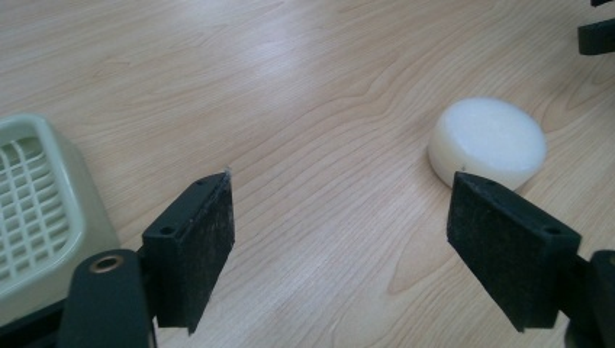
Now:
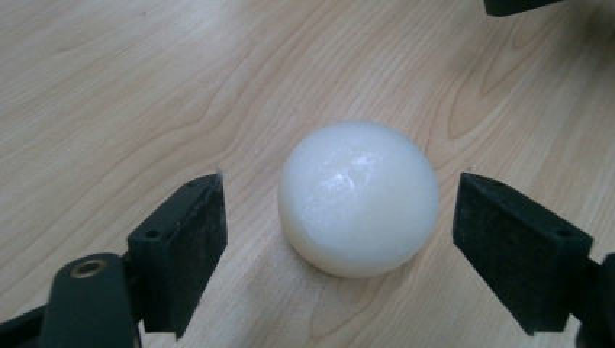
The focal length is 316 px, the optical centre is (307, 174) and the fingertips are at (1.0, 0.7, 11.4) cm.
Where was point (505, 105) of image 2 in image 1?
[586, 118]
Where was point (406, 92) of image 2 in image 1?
[509, 99]
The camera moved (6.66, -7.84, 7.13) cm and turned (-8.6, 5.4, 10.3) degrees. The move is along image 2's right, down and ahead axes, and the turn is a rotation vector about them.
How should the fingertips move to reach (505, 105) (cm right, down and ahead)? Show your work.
Same point in image 1: (586, 118)
Lens distortion: small
Corrected for the turn = (586, 118) rotated by (8.6, -5.4, -10.3) degrees = (531, 28)
Parallax in y = 28 - 105 = -77 px
Pixels from centre = 28 - 174 = -146 px
Depth = (focal length * move down - pixels from centre * move ahead) / parallax = (316 * (-7.84) - (-146) * 7.13) / (-77) = (-2477.44 - (-1040.98)) / (-77) = -1436.46 / (-77) = 18.7 cm
Right of the camera = (x - centre x) * depth / focal length = (505 - 307) * 18.7 / 316 = 11.7 cm
Down from the camera = (y - centre y) * depth / focal length = (105 - 174) * 18.7 / 316 = -4.1 cm
Offset = (right, down, depth) - fingertips = (11.7, -4.1, 18.7) - (1.0, 0.7, 11.4) = (10.7, -4.8, 7.3) cm
Between the fingers? no
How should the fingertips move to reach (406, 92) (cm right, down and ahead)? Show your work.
Same point in image 1: (509, 99)
Lens distortion: small
Corrected for the turn = (509, 99) rotated by (8.6, -5.4, -10.3) degrees = (459, 19)
Parallax in y = 19 - 92 = -73 px
Pixels from centre = 19 - 174 = -155 px
Depth = (focal length * move down - pixels from centre * move ahead) / parallax = (316 * (-7.84) - (-155) * 7.13) / (-73) = (-2477.44 - (-1105.15)) / (-73) = -1372.29 / (-73) = 18.8 cm
Right of the camera = (x - centre x) * depth / focal length = (406 - 307) * 18.8 / 316 = 5.9 cm
Down from the camera = (y - centre y) * depth / focal length = (92 - 174) * 18.8 / 316 = -4.9 cm
Offset = (right, down, depth) - fingertips = (5.9, -4.9, 18.8) - (1.0, 0.7, 11.4) = (4.9, -5.6, 7.4) cm
Between the fingers? no
